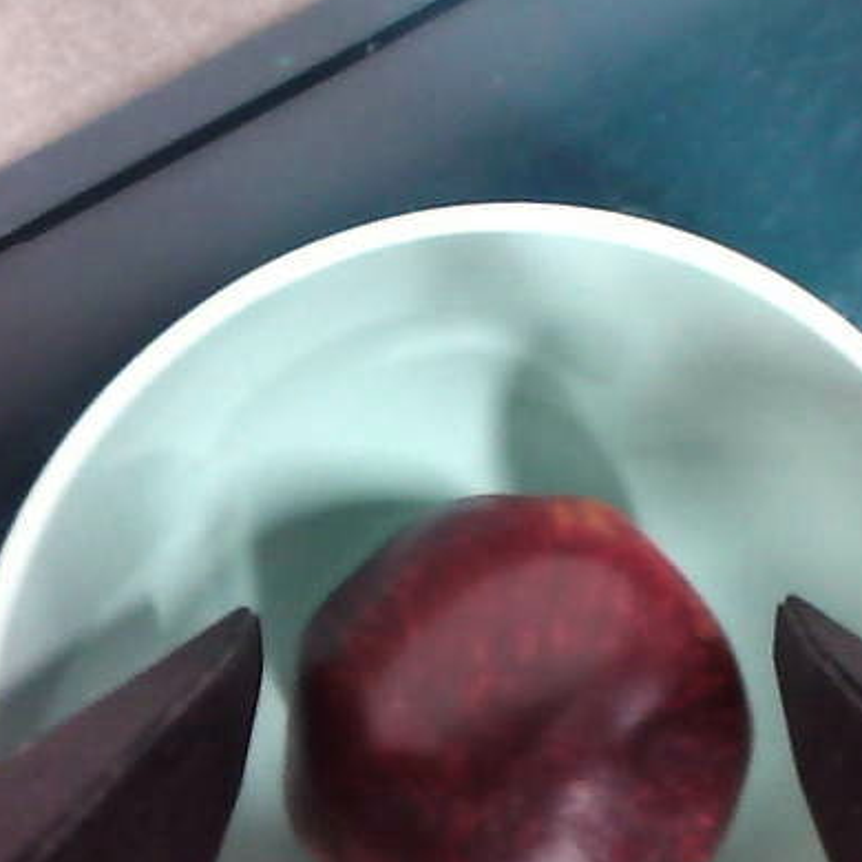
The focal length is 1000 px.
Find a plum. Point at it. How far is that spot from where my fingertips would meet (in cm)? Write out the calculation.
Where the fingertips would meet: pixel (531, 631), depth ≈ 12.3 cm
Plum: pixel (527, 732), depth ≈ 10.6 cm
Ahead = object depth − fingertip depth = 10.6 − 12.3 = -1.7 cm
Right of the fingertips ≈ -0.1 cm
Down from the fingertips ≈ 0.7 cm
Straight-line distance = √(ahead² + right² + down²) = √((-1.7)² + (-0.1)² + 0.7²) = 1.8 cm
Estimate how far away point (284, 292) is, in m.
0.126
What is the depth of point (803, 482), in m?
0.149
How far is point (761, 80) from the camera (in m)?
0.185
